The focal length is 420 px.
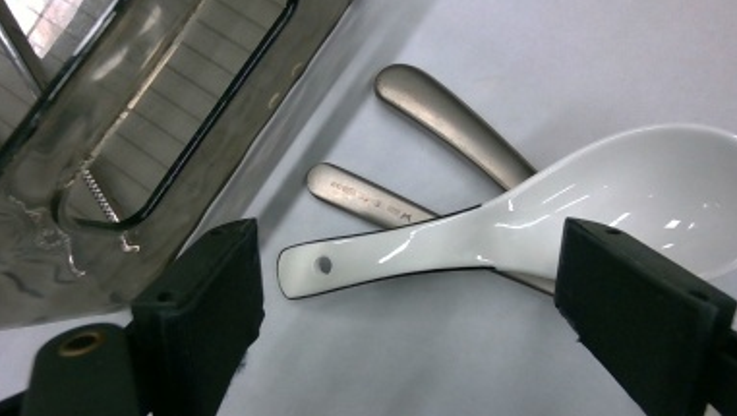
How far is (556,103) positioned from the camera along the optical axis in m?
0.141

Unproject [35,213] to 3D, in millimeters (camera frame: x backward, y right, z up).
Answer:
(-85, -67, -1)

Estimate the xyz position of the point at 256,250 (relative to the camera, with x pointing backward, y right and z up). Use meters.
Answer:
(-0.093, -0.025, -0.009)

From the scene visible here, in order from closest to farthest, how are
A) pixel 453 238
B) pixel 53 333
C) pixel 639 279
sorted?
pixel 639 279
pixel 453 238
pixel 53 333

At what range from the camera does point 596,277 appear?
3.16 inches

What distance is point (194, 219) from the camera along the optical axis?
0.141 metres

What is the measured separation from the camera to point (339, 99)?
0.149 metres

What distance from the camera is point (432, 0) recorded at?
5.96 inches

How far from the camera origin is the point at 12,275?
9.0cm

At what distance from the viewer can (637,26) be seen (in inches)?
5.58

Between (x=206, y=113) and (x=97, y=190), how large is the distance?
0.047 metres

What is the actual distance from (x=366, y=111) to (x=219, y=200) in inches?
2.37

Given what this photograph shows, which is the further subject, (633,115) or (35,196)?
(633,115)

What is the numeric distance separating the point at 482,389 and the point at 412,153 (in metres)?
0.079

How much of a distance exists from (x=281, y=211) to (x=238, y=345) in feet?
0.223

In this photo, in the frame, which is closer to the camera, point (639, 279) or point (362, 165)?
point (639, 279)

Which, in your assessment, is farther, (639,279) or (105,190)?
(105,190)

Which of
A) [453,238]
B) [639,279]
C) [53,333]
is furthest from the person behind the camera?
[53,333]

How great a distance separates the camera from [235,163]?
0.143 metres

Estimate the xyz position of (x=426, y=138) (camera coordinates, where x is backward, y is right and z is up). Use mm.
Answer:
(-144, 20, 24)

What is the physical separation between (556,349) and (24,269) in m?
0.142

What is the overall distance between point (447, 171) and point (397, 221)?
0.024 metres

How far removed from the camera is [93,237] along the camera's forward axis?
4.10 inches
